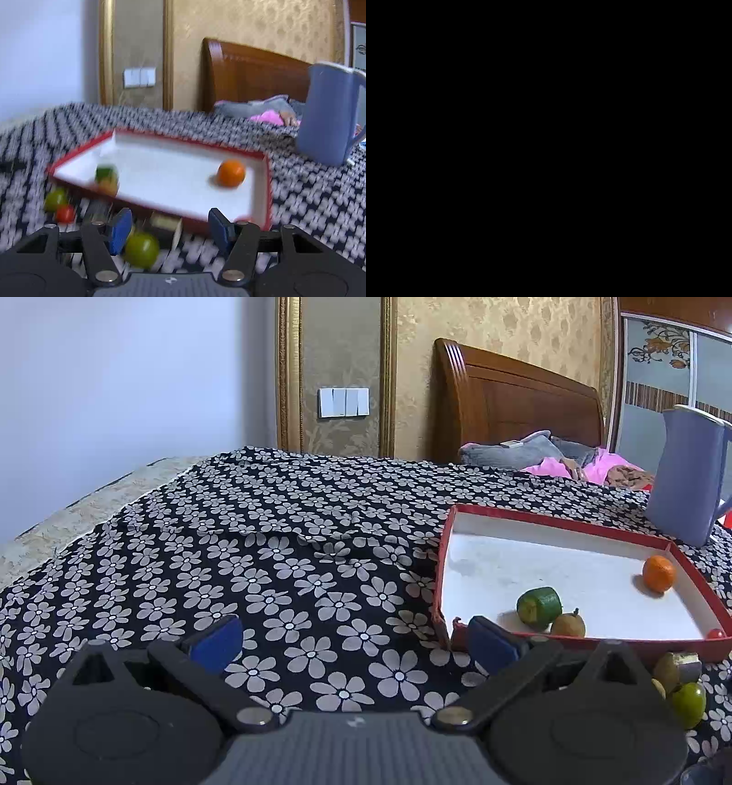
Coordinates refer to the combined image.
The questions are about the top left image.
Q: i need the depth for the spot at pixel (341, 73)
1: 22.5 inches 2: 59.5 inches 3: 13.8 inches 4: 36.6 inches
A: 3
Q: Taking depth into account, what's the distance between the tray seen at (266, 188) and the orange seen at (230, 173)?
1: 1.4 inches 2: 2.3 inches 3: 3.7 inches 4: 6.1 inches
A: 2
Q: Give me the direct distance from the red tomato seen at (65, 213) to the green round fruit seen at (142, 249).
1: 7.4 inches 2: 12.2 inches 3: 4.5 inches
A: 3
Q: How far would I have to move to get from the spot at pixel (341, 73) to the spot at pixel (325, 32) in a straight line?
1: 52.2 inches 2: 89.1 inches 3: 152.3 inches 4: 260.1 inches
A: 2
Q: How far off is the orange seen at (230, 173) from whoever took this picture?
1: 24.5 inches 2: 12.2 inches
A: 2
